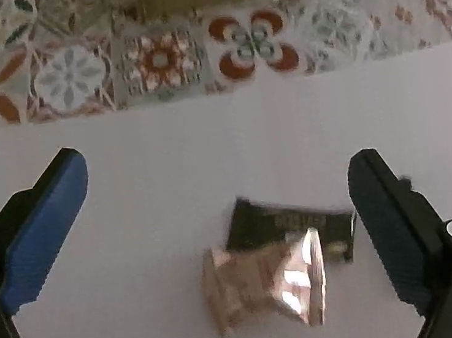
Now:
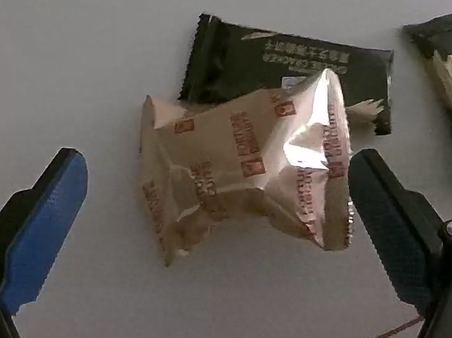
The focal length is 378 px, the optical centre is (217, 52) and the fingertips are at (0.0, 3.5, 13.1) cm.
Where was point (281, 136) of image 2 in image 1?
[284, 268]
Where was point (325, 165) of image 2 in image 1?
[308, 283]
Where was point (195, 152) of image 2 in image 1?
[237, 277]
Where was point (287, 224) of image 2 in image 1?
[289, 314]
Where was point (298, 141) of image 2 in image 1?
[293, 269]
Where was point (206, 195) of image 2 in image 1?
[244, 299]
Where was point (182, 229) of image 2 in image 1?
[231, 317]
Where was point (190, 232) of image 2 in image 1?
[235, 318]
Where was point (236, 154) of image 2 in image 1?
[259, 278]
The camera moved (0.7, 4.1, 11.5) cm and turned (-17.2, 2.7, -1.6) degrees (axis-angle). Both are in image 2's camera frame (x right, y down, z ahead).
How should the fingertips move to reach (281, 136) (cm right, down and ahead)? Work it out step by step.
Same point in image 1: (284, 268)
Lens distortion: too large to triangulate
Depth ≈ 11.5 cm
Right of the camera = (x − centre x) × depth ÷ focal length = (281 − 217) × 11.5 ÷ 378 = 1.9 cm
Down from the camera = (y − centre y) × depth ÷ focal length = (136 − 52) × 11.5 ÷ 378 = 2.6 cm
Offset = (right, down, depth) − fingertips = (1.9, 2.6, 11.5) − (0.0, 3.5, 13.1) = (1.9, -0.9, -1.6) cm
Would closing now pinch that exact spot? maybe
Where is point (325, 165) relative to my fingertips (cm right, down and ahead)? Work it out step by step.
Same point in image 1: (308, 283)
Lens distortion: too large to triangulate
Depth ≈ 12.0 cm
Right of the camera ≈ 3.7 cm
Down from the camera ≈ 3.8 cm
Offset = (right, down, depth) − fingertips = (3.7, 3.8, 12.0) − (0.0, 3.5, 13.1) = (3.7, 0.3, -1.1) cm
Would closing now pinch that exact spot? maybe
